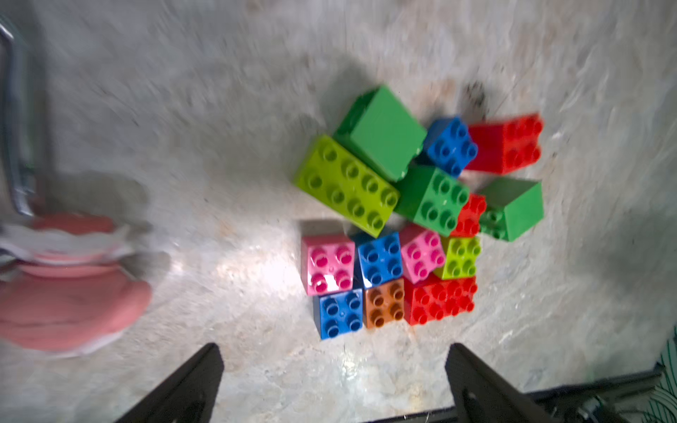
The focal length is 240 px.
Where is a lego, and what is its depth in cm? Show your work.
Pixel: (381, 259)
Endpoints: (377, 238), (385, 283)
Apparent span = √((385 - 377)² + (283 - 238)²) = 46 px
Real span ≈ 3.4 cm
Distance = focal length · real span / apparent span = 240 · 3.4 / 46 = 17.7 cm
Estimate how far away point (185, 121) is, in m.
0.123
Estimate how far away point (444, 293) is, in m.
0.191
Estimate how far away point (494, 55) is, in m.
0.178
